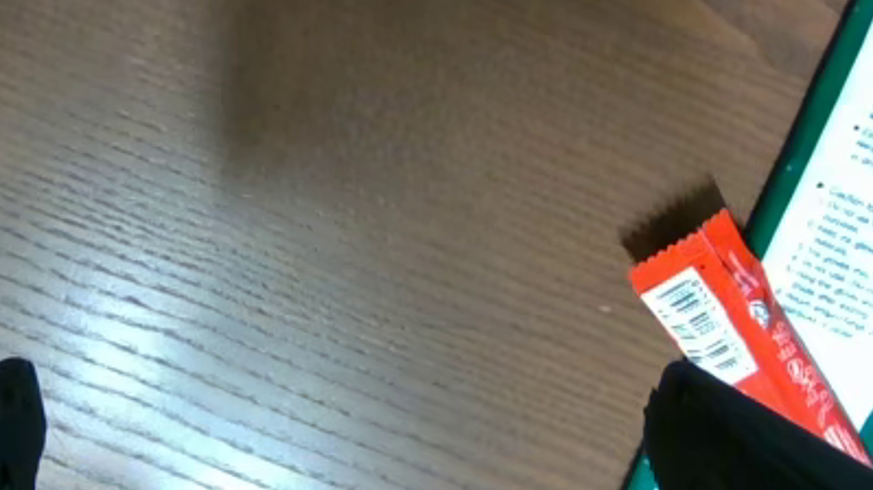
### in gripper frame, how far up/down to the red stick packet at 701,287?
4.5 centimetres down

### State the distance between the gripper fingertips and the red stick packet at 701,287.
13.7 centimetres

